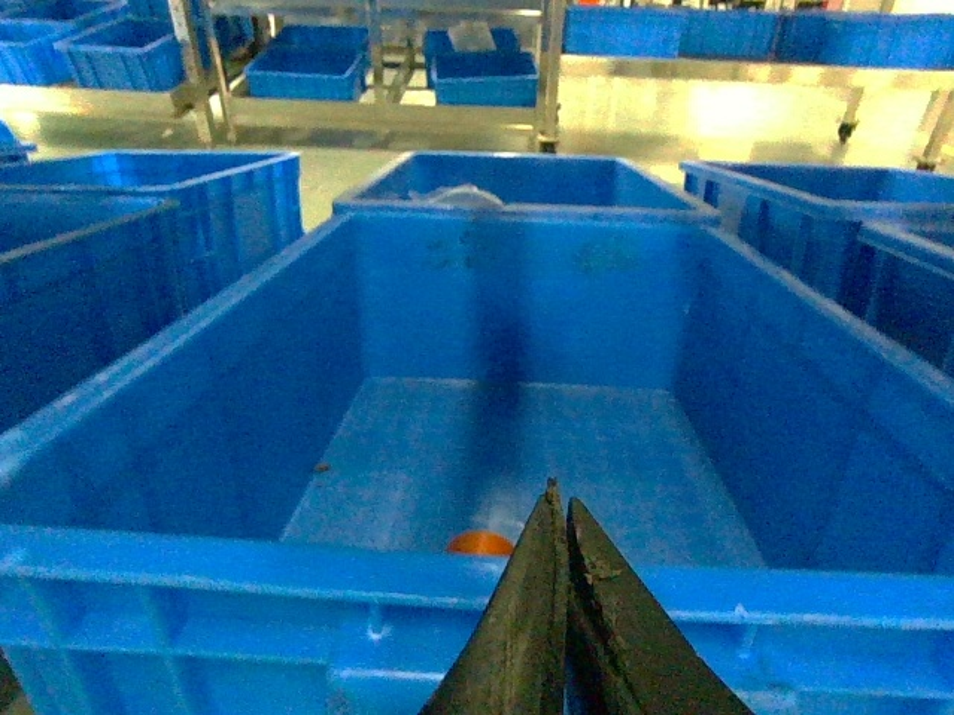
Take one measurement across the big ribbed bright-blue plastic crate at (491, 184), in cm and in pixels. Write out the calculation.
Actual size ≈ 34.6 cm
Edges: (368, 181), (681, 191)
Size in the image = √((681 - 368)² + (191 - 181)²) = 313 px
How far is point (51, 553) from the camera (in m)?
0.132
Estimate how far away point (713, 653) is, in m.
0.134
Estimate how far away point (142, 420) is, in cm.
21.9
